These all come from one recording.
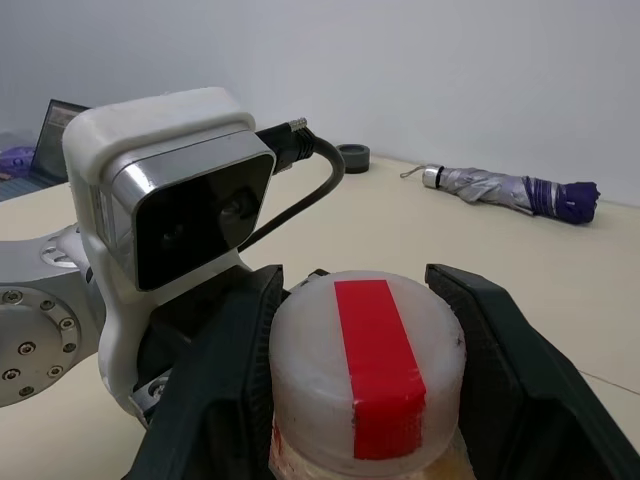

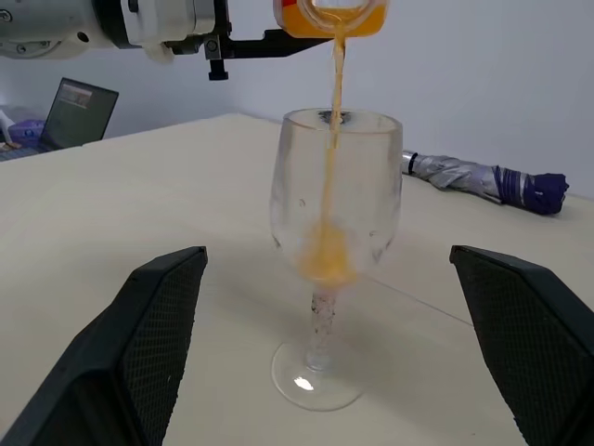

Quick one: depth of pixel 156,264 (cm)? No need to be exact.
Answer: 8 cm.
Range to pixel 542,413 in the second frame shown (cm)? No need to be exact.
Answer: 7 cm.
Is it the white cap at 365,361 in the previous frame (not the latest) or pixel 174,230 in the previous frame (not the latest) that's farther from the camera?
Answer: Pixel 174,230 in the previous frame (not the latest).
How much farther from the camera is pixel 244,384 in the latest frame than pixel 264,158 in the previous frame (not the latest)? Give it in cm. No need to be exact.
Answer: 13 cm.
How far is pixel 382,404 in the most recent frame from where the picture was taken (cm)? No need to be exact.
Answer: 24 cm.
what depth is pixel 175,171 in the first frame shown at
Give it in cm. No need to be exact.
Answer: 9 cm.
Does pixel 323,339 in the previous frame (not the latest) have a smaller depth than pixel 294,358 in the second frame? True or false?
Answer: True.
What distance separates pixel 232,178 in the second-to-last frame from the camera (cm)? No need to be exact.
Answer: 11 cm.
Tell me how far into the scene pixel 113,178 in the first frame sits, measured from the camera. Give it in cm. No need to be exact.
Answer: 9 cm.
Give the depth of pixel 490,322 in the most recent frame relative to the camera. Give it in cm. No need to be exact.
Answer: 8 cm.
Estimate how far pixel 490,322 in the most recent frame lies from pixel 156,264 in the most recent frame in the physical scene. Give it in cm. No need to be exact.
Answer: 8 cm.
